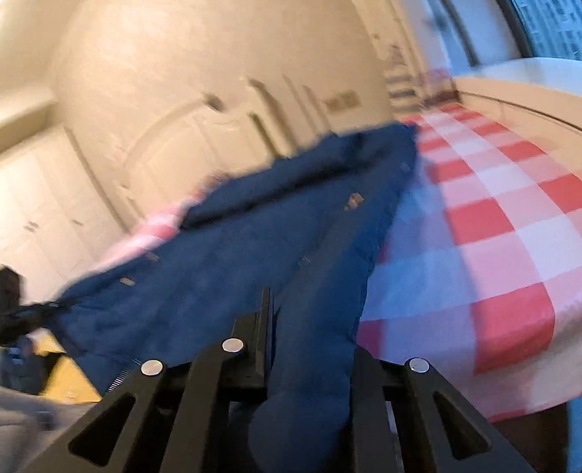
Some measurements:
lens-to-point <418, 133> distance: 0.42 meters
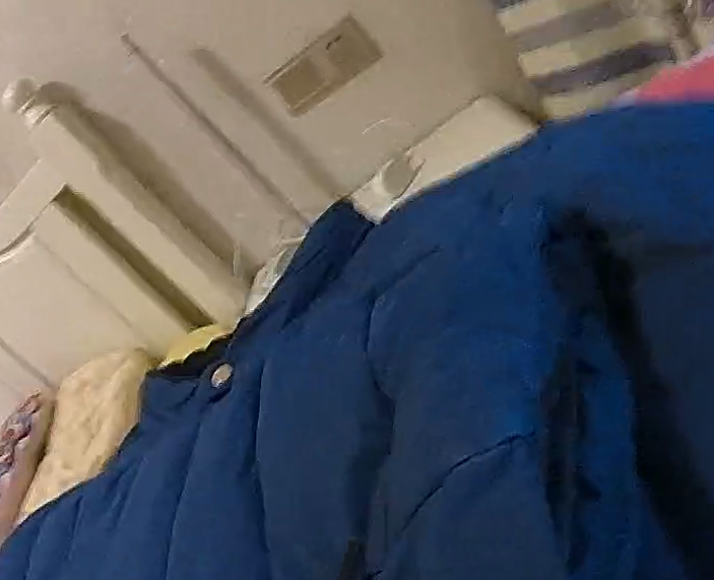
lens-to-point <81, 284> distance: 1.07 meters
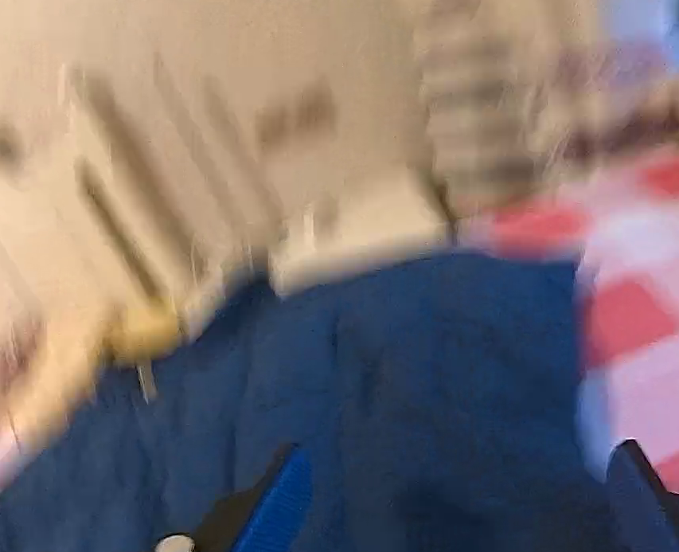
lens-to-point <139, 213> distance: 0.99 meters
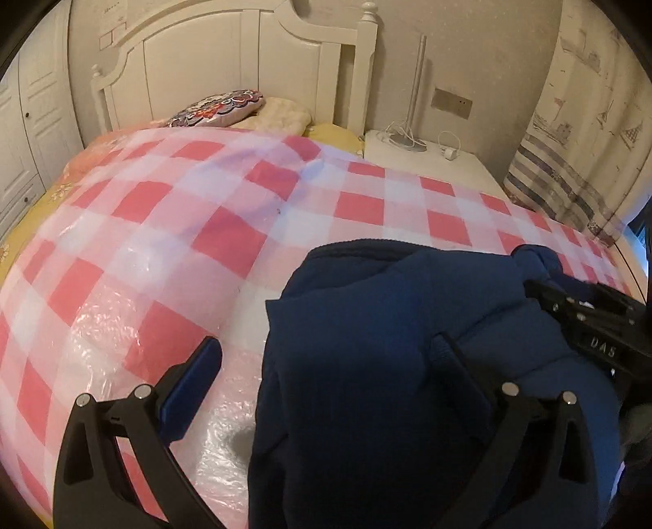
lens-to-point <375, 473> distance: 0.07 meters
